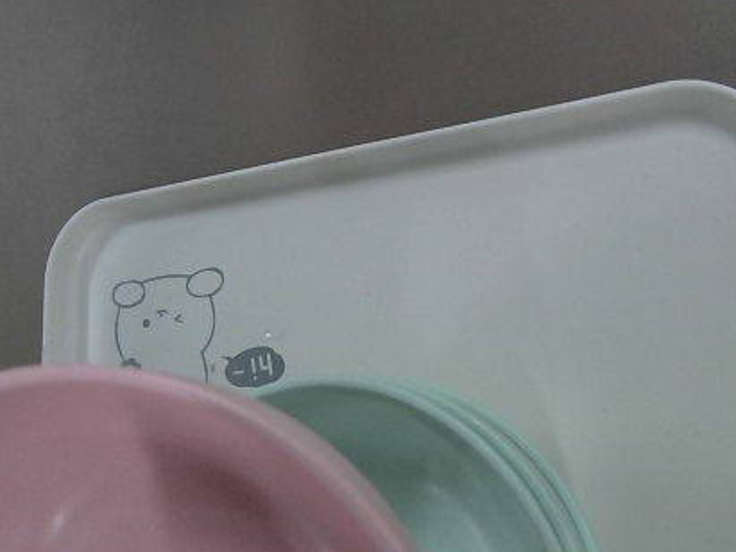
Prompt: From where the camera stands, is the surface at [171, 203] or the surface at [679, 167] closer?
Response: The surface at [679, 167], by the look of it.

Prompt: Q: distance between the surface at [679, 167] and the surface at [645, 61]? Roughly is fine.
Response: Best guess: 4 cm.

Prompt: What's the camera depth reading for the surface at [321, 235]? Roughly is fine.
Response: Around 33 cm.

Prompt: Which would the camera see as farther away: the surface at [267, 110] or the surface at [466, 260]?
Response: Probably the surface at [267, 110].

Prompt: If I drew a straight line from the surface at [267, 110] to the surface at [475, 246], how long would it be? Roughly is fine.
Response: It's about 11 cm.

